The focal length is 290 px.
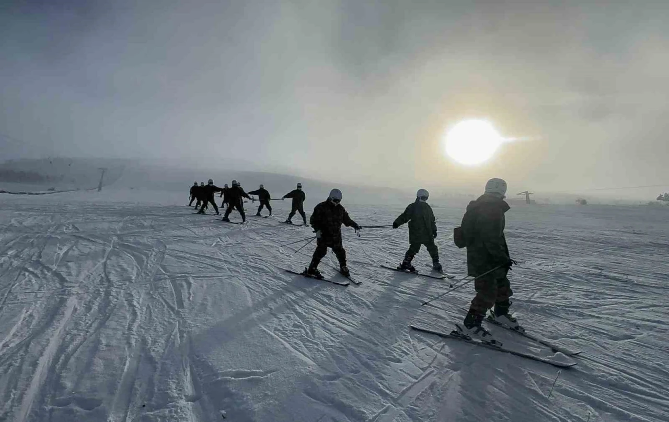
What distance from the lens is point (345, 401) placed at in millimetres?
2809

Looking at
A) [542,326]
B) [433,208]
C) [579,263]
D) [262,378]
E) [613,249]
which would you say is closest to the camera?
[262,378]

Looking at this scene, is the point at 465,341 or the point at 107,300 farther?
the point at 107,300

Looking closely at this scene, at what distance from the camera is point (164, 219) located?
51.0ft

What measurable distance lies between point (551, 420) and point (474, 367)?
826 mm

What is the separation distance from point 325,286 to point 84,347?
392 cm

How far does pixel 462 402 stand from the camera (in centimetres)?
286

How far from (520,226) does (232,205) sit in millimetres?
17202

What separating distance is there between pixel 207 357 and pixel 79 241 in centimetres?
925

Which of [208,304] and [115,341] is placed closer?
[115,341]

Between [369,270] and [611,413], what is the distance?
5.32 m

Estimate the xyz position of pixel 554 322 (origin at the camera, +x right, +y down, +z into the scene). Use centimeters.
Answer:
(353, 179, 471)

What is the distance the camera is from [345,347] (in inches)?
149

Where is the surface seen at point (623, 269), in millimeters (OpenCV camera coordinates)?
(7951, 1619, 8078)

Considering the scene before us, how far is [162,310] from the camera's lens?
4.62 metres

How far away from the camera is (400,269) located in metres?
7.77

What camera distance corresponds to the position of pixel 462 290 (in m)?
6.23

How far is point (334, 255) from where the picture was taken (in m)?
9.38

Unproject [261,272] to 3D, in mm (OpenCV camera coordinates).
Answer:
(-1757, 1482, 7020)

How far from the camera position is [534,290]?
631cm

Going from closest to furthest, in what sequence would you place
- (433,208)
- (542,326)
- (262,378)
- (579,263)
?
(262,378)
(542,326)
(579,263)
(433,208)

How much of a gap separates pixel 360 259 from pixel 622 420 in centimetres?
664

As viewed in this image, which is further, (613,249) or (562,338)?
(613,249)
